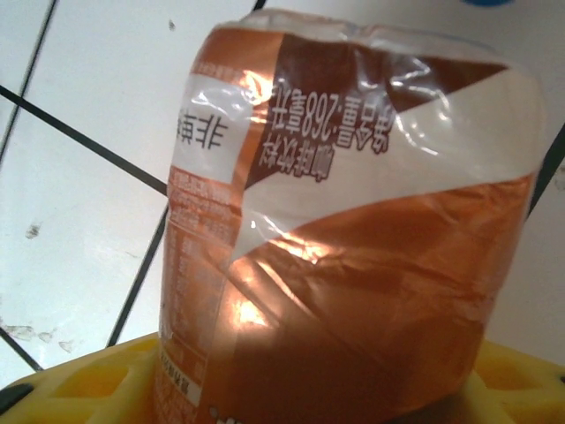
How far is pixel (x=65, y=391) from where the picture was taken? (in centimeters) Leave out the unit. 6.3
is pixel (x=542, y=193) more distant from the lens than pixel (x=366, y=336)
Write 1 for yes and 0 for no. 1
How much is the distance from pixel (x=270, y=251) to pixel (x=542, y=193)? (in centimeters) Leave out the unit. 7.9
